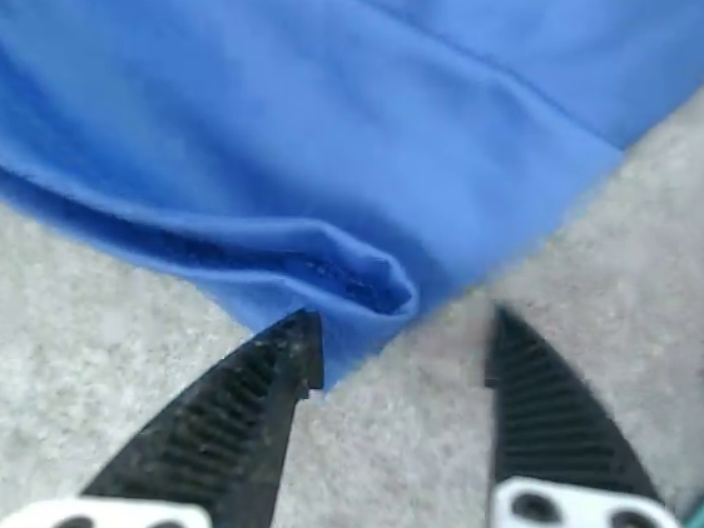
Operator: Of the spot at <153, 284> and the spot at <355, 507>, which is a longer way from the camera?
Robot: the spot at <355, 507>
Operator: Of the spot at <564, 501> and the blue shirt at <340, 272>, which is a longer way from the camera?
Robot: the blue shirt at <340, 272>
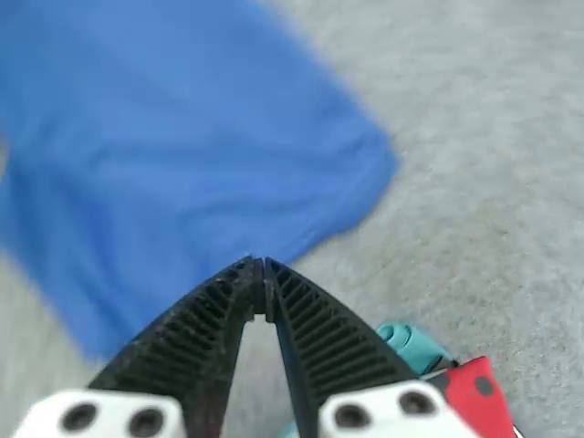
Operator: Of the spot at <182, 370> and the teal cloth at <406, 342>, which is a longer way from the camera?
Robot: the teal cloth at <406, 342>
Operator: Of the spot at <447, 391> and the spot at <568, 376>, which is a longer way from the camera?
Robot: the spot at <568, 376>
